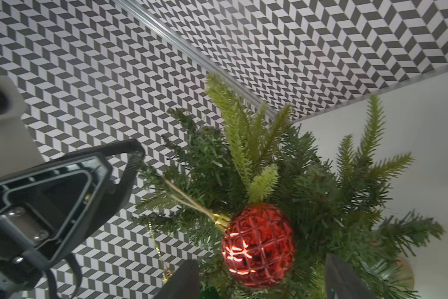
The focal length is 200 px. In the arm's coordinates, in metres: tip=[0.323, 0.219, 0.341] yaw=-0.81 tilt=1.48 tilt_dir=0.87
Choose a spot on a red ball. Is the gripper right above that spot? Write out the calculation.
Red ball: at (257, 244)
Spot straight below the gripper: below the image
Gap right in the image: about -0.013 m
Gap up in the image: about 0.025 m
Image right, in the arm's axes = (cos(yaw), sin(yaw)) = (cos(-0.81), sin(-0.81)) = (0.689, -0.724)
Image up, in the arm's axes = (-sin(yaw), cos(yaw)) = (0.724, 0.689)
Move = gap right * image right + gap up * image up = -0.013 * (0.689, -0.724) + 0.025 * (0.724, 0.689) = (0.009, 0.027) m
Target = tip + move = (0.323, 0.219) + (0.009, 0.027) = (0.332, 0.246) m
Length of the move = sqrt(0.009^2 + 0.027^2) = 0.028 m
Lined up (within 0.02 m)? 0.028 >= 0.02, so no
